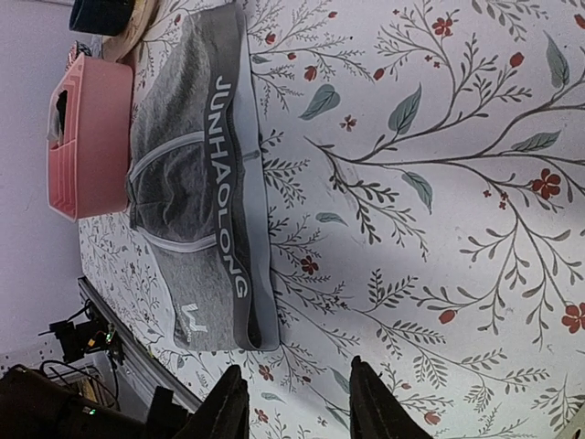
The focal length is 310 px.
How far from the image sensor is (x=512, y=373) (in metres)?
0.137

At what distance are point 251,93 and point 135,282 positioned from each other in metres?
0.338

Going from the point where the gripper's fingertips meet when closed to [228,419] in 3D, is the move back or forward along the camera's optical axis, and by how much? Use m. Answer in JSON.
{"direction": "back", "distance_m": 0.024}

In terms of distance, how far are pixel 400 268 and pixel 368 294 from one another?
2.9 centimetres

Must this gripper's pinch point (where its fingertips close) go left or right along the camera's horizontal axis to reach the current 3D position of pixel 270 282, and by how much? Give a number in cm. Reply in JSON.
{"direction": "left", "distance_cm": 2.1}

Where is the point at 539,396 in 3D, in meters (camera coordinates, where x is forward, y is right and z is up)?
(0.125, 0.148, -0.107)

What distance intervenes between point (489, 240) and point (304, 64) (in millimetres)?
168

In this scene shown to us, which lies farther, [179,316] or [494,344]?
[179,316]

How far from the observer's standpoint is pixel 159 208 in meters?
0.321

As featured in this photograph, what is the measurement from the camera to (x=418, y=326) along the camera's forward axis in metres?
0.175

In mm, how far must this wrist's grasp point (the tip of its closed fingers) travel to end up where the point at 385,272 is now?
110

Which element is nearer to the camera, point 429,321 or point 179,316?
point 429,321

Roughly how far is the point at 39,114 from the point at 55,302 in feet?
1.615

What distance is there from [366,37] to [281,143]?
9.8cm

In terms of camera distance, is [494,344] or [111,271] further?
[111,271]

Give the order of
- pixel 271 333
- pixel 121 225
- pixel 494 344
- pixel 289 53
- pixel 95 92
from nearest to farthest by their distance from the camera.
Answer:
pixel 494 344 < pixel 289 53 < pixel 271 333 < pixel 95 92 < pixel 121 225

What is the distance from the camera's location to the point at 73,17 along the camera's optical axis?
33.9 cm

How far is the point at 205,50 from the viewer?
25.9cm

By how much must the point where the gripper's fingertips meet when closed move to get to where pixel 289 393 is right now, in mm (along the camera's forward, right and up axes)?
(156, -6, -105)

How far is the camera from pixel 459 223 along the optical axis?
15.6 cm

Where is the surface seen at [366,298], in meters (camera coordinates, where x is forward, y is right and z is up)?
(0.196, 0.048, -0.053)

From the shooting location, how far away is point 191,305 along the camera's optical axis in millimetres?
326

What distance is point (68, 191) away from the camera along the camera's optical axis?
0.449 m

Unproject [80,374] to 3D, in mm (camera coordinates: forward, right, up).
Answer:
(709, -647, -475)

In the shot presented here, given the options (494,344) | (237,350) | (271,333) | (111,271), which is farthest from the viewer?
(111,271)

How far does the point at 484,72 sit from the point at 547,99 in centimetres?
3.8

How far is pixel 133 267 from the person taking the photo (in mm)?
420
